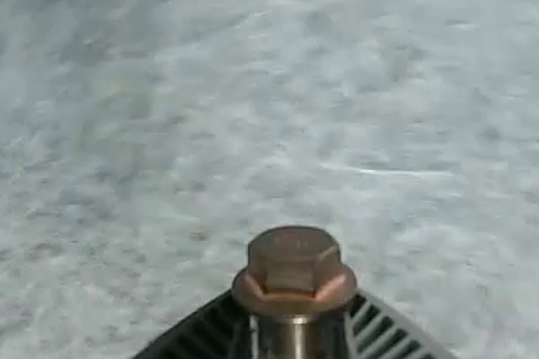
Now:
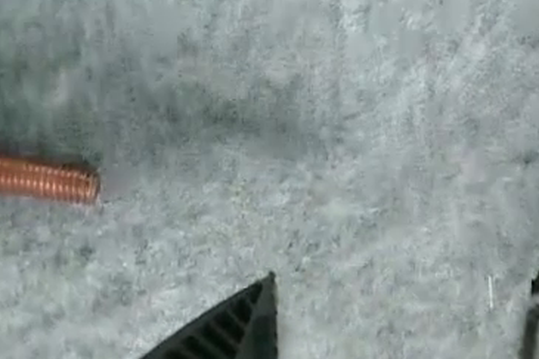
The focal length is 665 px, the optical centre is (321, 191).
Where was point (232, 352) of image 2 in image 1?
on the gripper
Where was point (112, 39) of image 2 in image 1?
[57, 318]
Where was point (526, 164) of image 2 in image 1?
out of view
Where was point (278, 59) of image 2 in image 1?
out of view
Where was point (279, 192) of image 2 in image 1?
out of view
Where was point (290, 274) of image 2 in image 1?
out of view
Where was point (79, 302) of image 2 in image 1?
out of view
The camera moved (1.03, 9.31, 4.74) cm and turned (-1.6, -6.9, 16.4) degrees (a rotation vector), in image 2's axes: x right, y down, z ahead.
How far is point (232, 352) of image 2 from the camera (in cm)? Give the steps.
Same point in image 1: it moves with the camera, so can't triangulate
Depth by eye ≈ 11.1 cm
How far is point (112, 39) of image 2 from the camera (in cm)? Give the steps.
Same point in image 1: (57, 318)
Lens distortion: small
Without the rotation = (57, 318) rotated by (1.6, 6.9, -16.4) degrees = (188, 350)
Parallax in y = 350 - 39 = 311 px
Pixels from centre = 350 - 191 = 159 px
Depth = (focal length * move down - pixels from centre * move ahead) / parallax = (665 * 9.31 - 159 * 4.74) / 311 = (6191.15 - 753.66) / 311 = 5437.49 / 311 = 17.5 cm
